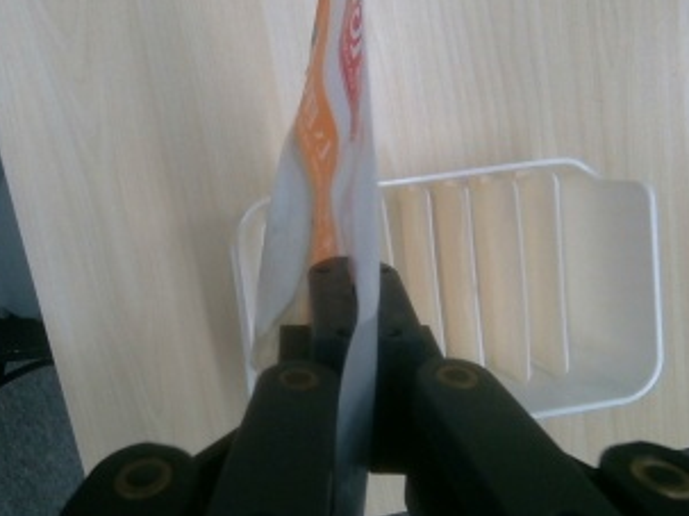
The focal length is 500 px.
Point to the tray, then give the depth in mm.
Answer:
(606, 287), 313 mm

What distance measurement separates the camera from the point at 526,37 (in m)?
0.352

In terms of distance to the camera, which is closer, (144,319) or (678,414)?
(144,319)

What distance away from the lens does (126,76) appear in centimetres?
31.6

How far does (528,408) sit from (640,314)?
0.270 ft

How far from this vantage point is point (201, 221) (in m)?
0.334

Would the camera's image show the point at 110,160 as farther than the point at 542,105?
No

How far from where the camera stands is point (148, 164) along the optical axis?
12.80 inches

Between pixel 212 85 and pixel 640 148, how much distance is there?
308 mm

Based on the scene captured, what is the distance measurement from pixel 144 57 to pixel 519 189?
256 millimetres

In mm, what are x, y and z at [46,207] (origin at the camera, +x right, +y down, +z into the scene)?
(-203, -34, 318)

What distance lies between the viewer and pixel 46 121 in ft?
1.023

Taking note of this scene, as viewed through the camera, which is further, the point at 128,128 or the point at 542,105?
the point at 542,105

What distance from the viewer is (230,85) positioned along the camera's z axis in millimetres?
327

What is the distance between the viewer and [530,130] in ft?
1.188

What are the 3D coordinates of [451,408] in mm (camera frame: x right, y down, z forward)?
(14, 20, 67)

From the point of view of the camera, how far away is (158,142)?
12.76 inches

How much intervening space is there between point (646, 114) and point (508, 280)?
0.169m

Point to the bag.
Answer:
(330, 162)
